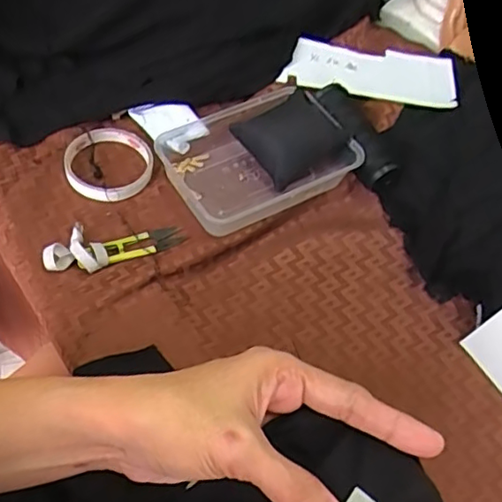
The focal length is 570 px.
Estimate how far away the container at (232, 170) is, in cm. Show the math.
Endpoints: (192, 215), (354, 141)
Physical span ≈ 17.1 cm
Apparent span = sqrt((354 - 192)^2 + (215 - 141)^2) = 178 px
Distance = focal length * physical span / apparent span = 570 * 17.1 / 178 = 54.8 cm
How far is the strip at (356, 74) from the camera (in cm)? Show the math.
Endpoints: (287, 63), (456, 85)
Physical span ≈ 18.3 cm
Apparent span = sqrt((456 - 287)^2 + (85 - 63)^2) = 170 px
Distance = focal length * physical span / apparent span = 570 * 18.3 / 170 = 61.4 cm
